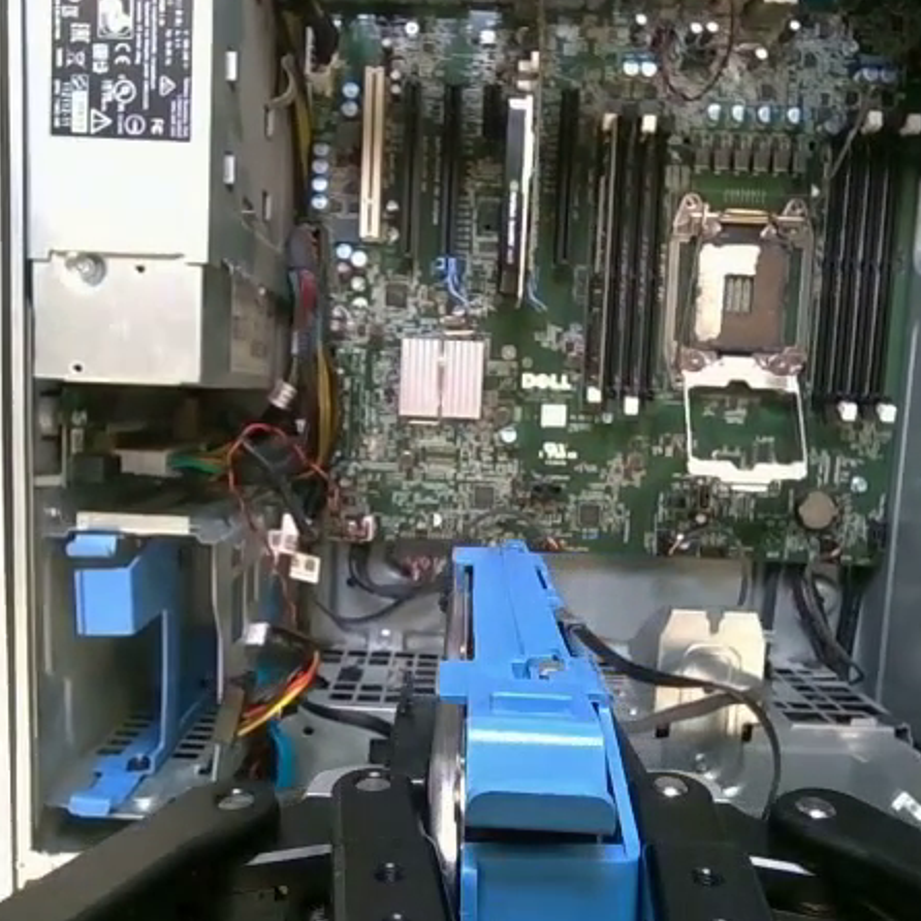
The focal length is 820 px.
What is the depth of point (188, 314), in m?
0.30
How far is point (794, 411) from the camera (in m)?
0.45
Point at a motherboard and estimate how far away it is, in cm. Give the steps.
Location: (616, 226)
Opposite edges: (329, 251), (900, 278)
Size in the image = √((900 − 329)² + (278 − 251)²) = 572 px
Physical size ≈ 30.9 cm
Depth = focal length × physical size ÷ size in the image = 820 × 30.9 ÷ 572 = 44.3 cm
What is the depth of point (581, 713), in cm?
10.8
